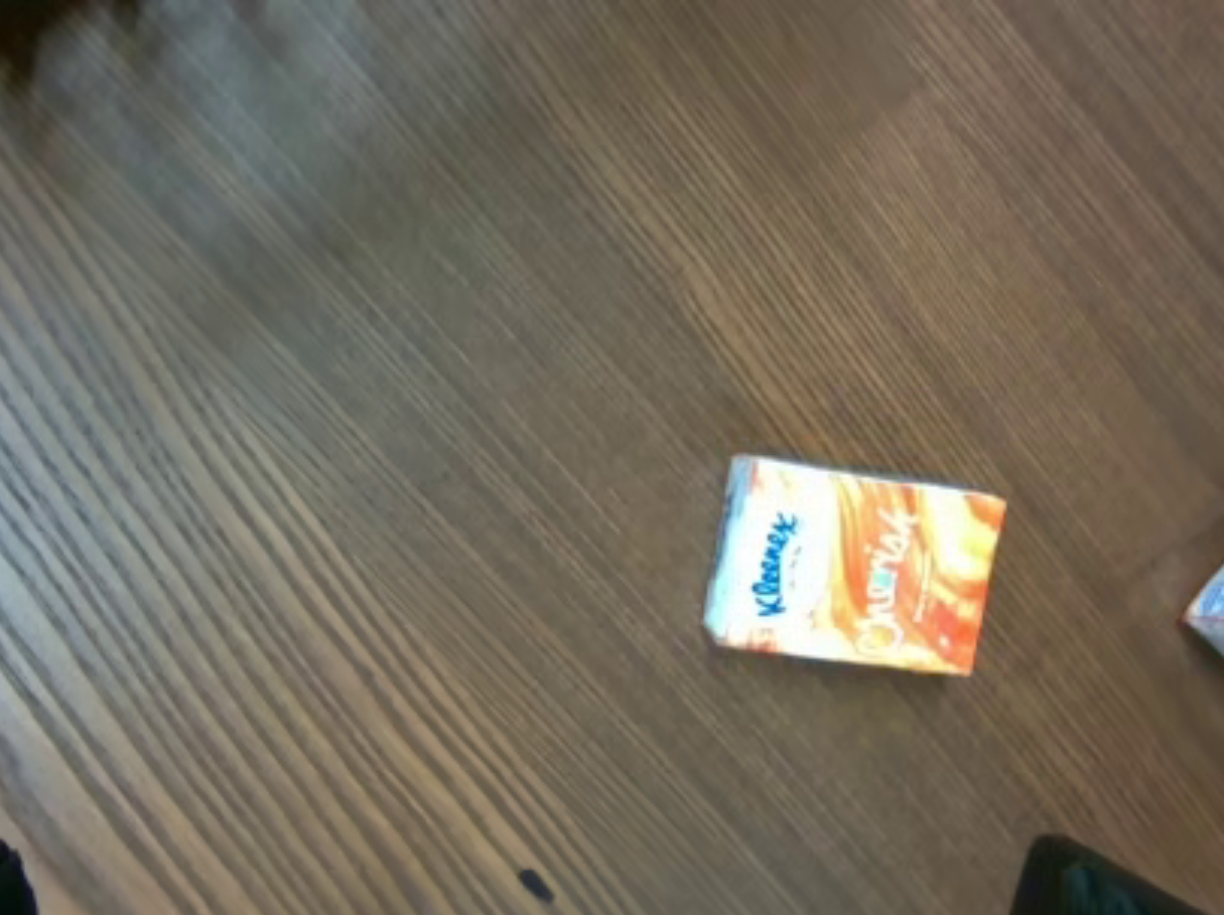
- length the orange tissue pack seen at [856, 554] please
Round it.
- around 7 cm
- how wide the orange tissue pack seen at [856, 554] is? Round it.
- Around 5 cm, I'd say.
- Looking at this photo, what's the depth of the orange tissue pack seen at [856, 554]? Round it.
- Approximately 26 cm.
